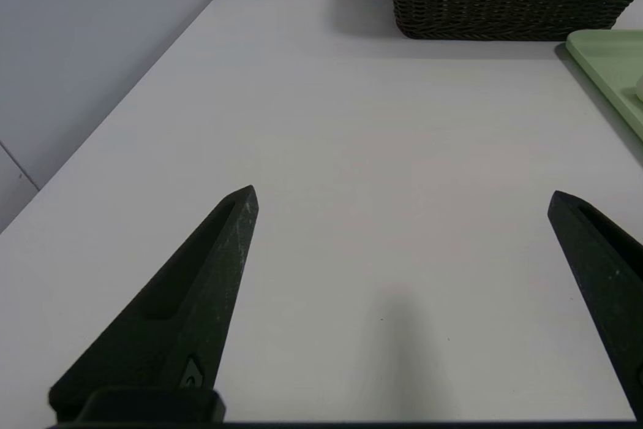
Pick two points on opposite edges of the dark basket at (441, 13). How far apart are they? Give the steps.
Real span ≈ 23.6 cm
Edges: (395, 14), (619, 14)
Span in pixels = 619 − 395 = 224 px
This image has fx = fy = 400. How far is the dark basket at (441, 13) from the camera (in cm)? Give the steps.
Distance = focal length × real span ÷ span in pixels = 400 × 23.6 ÷ 224 = 42.1 cm
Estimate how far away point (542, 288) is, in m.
0.207
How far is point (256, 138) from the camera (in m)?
0.306
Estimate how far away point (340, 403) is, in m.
0.166
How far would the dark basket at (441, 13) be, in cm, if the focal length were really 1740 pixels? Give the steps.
Distance = focal length × real span ÷ span in pixels = 1740 × 23.6 ÷ 224 = 183.3 cm
